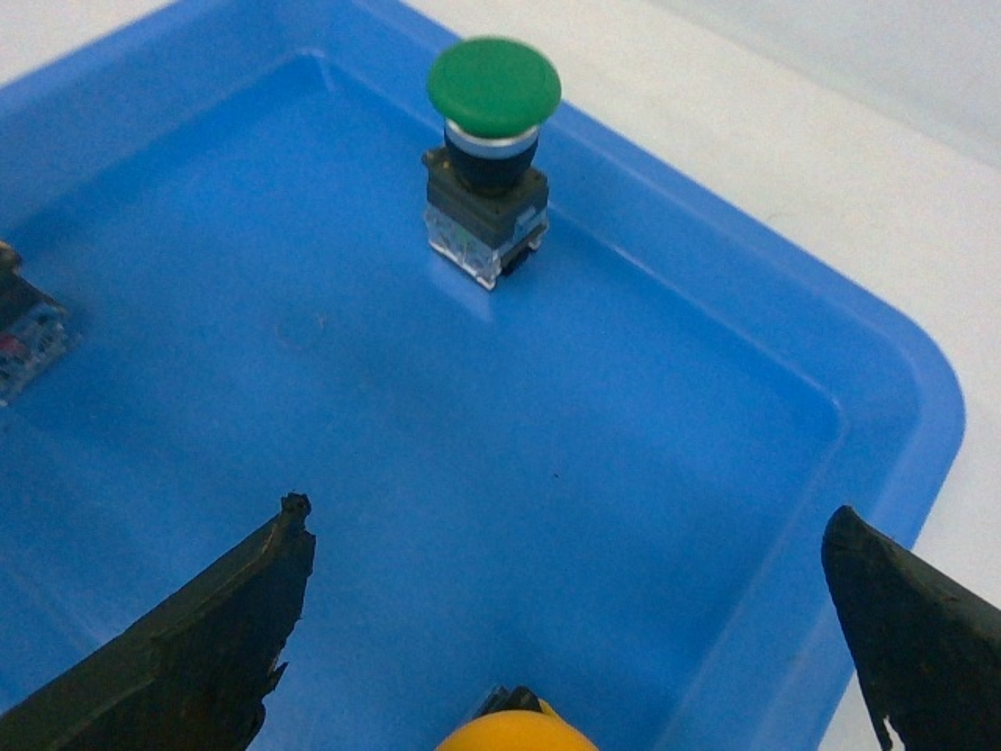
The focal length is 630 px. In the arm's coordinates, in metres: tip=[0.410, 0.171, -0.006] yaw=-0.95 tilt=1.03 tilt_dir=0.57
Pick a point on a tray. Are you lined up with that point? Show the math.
Tray: at (923, 393)
Spot straight below the gripper: (519, 621)
Gap right in the image ≈ 0.122 m
Gap up in the image ≈ 0.065 m
Image right, in the arm's axes = (cos(yaw), sin(yaw)) = (cos(-0.95), sin(-0.95)) = (0.582, -0.813)
Image up, in the arm's axes = (-sin(yaw), cos(yaw)) = (0.813, 0.582)
Move = gap right × image right + gap up × image up = 0.122 × (0.582, -0.813) + 0.065 × (0.813, 0.582) = (0.124, -0.061) m
Target = tip + move = (0.410, 0.171) + (0.124, -0.061) = (0.534, 0.110) m
Distance to move = √(0.124² + (-0.061)²) = 0.138 m
Lined up (within 0.02 m)? 0.138 ≥ 0.02, so no
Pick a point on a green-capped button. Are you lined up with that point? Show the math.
Green-capped button: at (496, 82)
Spot straight below the gripper: (519, 621)
Gap right in the image ≈ -0.016 m
Gap up in the image ≈ 0.128 m
Image right, in the arm's axes = (cos(yaw), sin(yaw)) = (cos(-0.95), sin(-0.95)) = (0.582, -0.813)
Image up, in the arm's axes = (-sin(yaw), cos(yaw)) = (0.813, 0.582)
Move = gap right × image right + gap up × image up = -0.016 × (0.582, -0.813) + 0.128 × (0.813, 0.582) = (0.095, 0.088) m
Target = tip + move = (0.410, 0.171) + (0.095, 0.088) = (0.505, 0.259) m
Distance to move = √(0.095² + 0.088²) = 0.129 m
Lined up (within 0.02 m)? 0.129 ≥ 0.02, so no
